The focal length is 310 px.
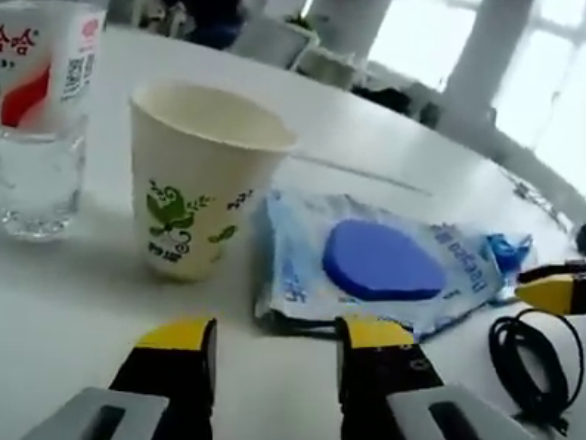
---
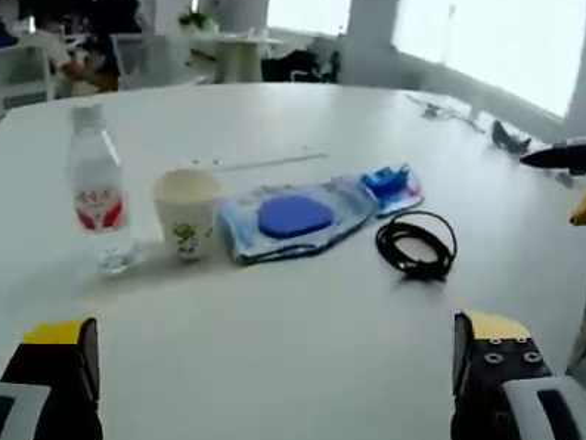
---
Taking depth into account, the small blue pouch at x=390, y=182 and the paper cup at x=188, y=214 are 13 inches apart.
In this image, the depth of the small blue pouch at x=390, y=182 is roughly 20 inches.
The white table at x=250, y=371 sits 9 inches from the camera.
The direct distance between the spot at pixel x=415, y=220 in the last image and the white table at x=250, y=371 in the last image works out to 14 inches.
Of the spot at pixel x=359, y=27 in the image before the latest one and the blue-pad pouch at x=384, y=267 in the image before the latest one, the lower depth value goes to the blue-pad pouch at x=384, y=267 in the image before the latest one.
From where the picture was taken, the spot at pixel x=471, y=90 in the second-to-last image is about 95 inches away.
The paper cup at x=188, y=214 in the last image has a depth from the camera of 11 inches.
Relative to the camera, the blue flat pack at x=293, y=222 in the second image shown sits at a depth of 16 inches.
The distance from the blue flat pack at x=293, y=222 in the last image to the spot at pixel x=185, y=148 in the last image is 11 inches.
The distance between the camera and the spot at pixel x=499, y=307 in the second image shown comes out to 13 inches.
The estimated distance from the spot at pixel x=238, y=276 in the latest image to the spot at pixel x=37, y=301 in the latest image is 9 inches.
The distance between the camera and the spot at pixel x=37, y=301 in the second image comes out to 9 inches.
